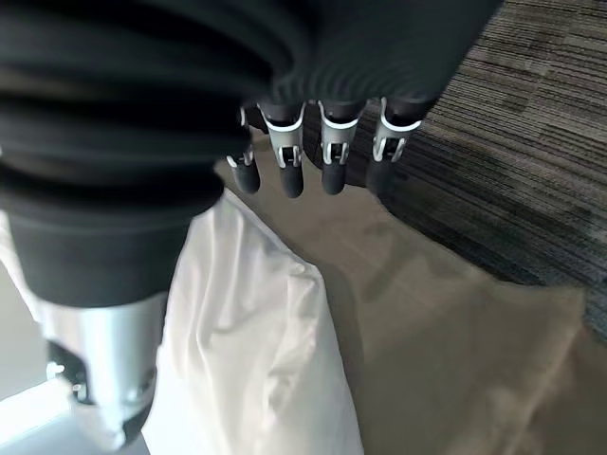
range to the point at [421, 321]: 29.6 cm.
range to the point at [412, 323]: 29.3 cm.
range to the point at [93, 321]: 6.4 cm.
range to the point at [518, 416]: 22.0 cm.
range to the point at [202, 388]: 27.1 cm.
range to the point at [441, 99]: 56.9 cm.
